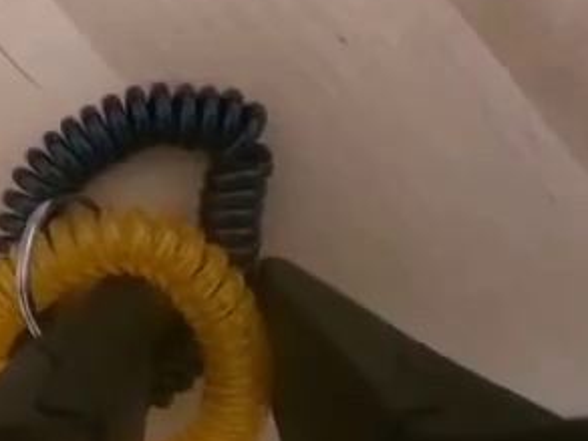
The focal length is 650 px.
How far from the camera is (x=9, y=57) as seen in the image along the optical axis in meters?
0.098

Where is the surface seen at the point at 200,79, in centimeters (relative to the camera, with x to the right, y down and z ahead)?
(-1.5, -2.3, 10.3)

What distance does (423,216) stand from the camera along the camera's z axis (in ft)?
0.371

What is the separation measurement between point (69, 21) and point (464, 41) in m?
0.062

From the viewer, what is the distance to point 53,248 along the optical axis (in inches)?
3.73

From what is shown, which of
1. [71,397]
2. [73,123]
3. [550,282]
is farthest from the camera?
[550,282]

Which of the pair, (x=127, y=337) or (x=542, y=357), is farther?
(x=542, y=357)

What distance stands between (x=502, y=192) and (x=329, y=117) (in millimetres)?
30

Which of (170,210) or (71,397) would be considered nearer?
(71,397)

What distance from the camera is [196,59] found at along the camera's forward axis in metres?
0.102

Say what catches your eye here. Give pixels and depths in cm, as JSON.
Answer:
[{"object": "yellow spring keychain", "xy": [196, 282], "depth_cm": 9.7}, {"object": "black spring keychain", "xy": [137, 133], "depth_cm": 9.9}, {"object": "table", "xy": [478, 51], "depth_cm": 10.7}]

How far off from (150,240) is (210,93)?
0.082ft

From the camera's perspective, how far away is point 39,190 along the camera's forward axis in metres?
0.100

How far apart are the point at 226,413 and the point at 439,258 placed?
0.141ft

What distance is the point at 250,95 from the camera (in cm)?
10.5

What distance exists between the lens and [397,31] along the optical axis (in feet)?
0.344

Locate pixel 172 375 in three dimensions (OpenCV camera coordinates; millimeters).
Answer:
(-20, 25, 105)

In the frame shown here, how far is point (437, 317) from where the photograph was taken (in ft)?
0.388
